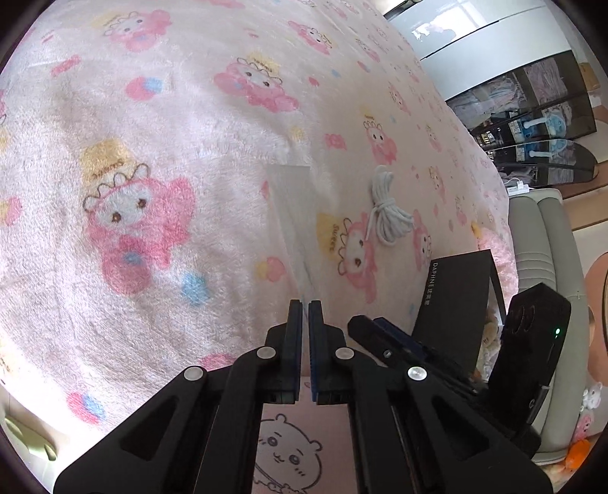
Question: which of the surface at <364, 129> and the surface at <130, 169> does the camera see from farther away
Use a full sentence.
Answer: Out of the surface at <364, 129> and the surface at <130, 169>, the one further from the camera is the surface at <364, 129>.

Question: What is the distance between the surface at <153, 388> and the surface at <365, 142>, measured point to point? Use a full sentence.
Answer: Measured in 3D, the distance from the surface at <153, 388> to the surface at <365, 142> is 34.1 centimetres.

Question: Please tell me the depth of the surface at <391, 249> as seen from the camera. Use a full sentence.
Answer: The estimated depth of the surface at <391, 249> from the camera is 26.9 centimetres.

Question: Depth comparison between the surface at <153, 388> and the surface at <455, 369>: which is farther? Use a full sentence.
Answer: Out of the surface at <153, 388> and the surface at <455, 369>, the one further from the camera is the surface at <455, 369>.

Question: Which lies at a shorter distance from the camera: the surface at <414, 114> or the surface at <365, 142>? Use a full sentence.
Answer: Depth-wise, of the surface at <414, 114> and the surface at <365, 142>, the nearer is the surface at <365, 142>.

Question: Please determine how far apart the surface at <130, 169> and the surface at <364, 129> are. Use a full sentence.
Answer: The distance separating the surface at <130, 169> and the surface at <364, 129> is roughly 29.1 centimetres.

